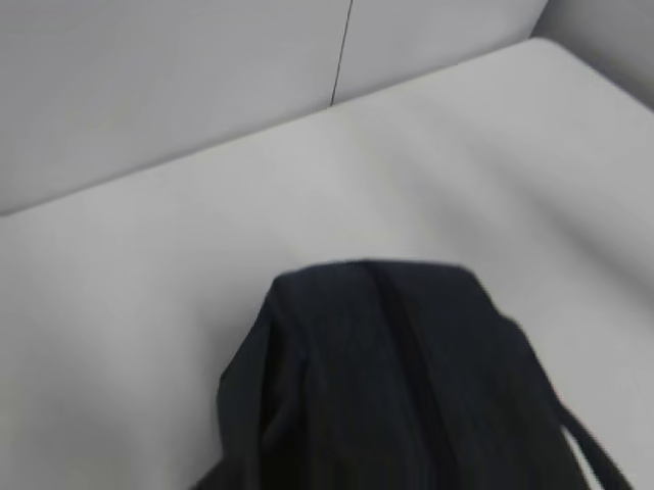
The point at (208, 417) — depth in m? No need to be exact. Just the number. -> 0.40
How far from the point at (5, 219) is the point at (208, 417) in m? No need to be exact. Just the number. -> 0.26
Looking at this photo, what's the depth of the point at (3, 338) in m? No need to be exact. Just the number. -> 0.41
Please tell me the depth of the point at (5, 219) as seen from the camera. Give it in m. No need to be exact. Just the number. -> 0.46
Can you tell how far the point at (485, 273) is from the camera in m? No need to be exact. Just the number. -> 0.50
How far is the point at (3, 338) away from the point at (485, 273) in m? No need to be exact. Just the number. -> 0.43
